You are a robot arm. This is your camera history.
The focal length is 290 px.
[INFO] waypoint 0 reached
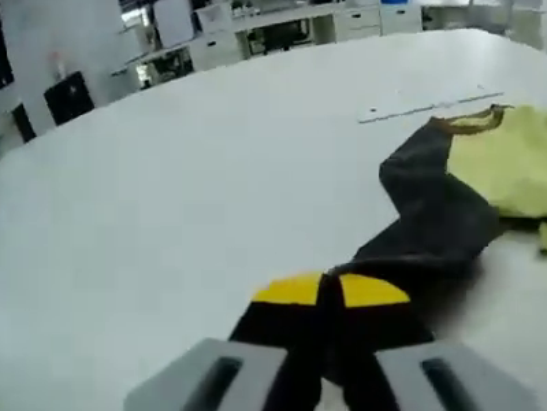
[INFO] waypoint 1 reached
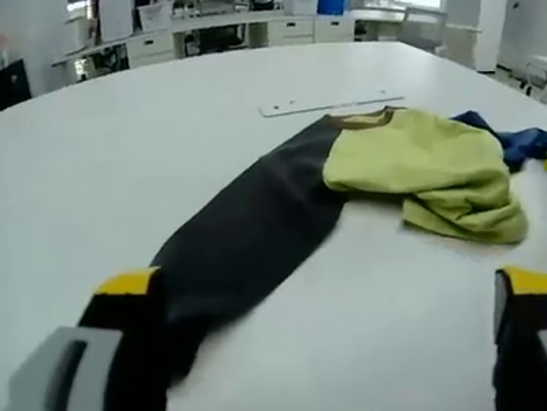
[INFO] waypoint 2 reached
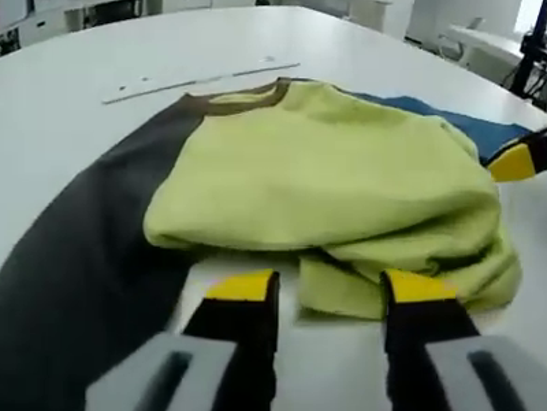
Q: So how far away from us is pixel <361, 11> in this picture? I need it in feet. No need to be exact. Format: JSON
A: {"estimate_ft": 10}
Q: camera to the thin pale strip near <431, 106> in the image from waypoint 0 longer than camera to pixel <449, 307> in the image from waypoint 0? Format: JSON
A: {"estimate": true}
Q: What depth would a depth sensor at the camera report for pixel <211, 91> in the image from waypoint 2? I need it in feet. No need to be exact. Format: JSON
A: {"estimate_ft": 1}
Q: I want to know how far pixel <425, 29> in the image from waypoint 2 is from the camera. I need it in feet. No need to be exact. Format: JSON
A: {"estimate_ft": 12}
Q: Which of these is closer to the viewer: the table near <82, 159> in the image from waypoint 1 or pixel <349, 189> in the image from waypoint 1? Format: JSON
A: {"estimate": "pixel <349, 189> in the image from waypoint 1"}
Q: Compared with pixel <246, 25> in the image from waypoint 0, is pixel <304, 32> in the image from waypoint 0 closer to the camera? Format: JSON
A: {"estimate": false}
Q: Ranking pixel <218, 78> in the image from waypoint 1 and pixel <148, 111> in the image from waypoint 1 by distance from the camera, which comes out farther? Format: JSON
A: {"estimate": "pixel <218, 78> in the image from waypoint 1"}
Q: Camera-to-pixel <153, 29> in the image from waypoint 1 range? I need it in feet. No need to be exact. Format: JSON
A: {"estimate_ft": 6}
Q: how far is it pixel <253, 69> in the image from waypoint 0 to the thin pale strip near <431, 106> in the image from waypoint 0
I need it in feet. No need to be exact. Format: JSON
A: {"estimate_ft": 2}
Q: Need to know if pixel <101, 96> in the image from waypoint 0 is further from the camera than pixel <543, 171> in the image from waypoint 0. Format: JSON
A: {"estimate": true}
